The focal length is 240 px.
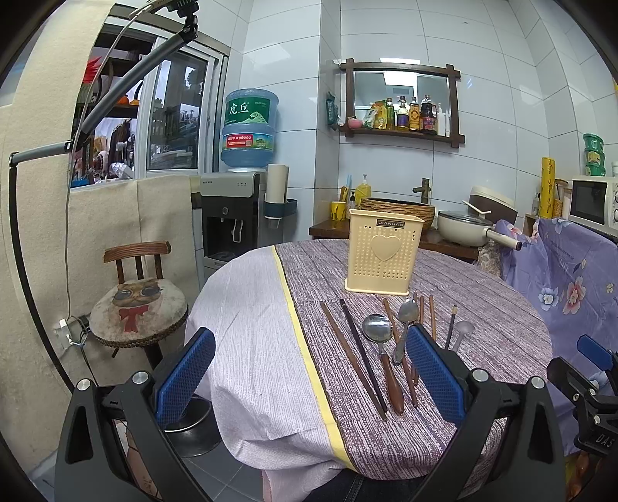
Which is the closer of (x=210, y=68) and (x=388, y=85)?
(x=210, y=68)

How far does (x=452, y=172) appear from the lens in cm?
114.4

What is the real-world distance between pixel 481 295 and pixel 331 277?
0.360 meters

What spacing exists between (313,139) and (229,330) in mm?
983

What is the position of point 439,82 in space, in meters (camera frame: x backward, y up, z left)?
(-0.984, 1.084, -0.798)

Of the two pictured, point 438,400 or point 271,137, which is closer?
point 438,400

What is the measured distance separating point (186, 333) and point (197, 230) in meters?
0.835

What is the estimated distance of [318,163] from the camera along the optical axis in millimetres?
1093

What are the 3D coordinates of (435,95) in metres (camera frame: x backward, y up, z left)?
(-1.026, 0.990, -0.760)

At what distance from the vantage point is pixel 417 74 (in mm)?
1017

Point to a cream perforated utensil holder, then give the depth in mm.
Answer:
[382,252], 423 mm

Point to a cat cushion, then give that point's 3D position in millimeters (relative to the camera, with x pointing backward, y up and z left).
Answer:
[139, 309], at (-501, -132, 453)

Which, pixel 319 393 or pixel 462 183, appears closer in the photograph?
pixel 319 393

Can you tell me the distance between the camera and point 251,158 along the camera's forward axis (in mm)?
963

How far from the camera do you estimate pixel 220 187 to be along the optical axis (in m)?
0.942

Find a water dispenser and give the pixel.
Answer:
(239,216)

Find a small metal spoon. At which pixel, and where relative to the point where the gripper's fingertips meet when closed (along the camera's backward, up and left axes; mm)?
[461,333], offset (-174, -82, -240)

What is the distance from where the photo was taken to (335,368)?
25.6cm

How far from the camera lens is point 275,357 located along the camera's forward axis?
10.65 inches

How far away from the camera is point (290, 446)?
0.175 metres

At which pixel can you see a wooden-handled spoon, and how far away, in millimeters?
[380,343], 301 millimeters

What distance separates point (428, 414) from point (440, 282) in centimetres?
39.8
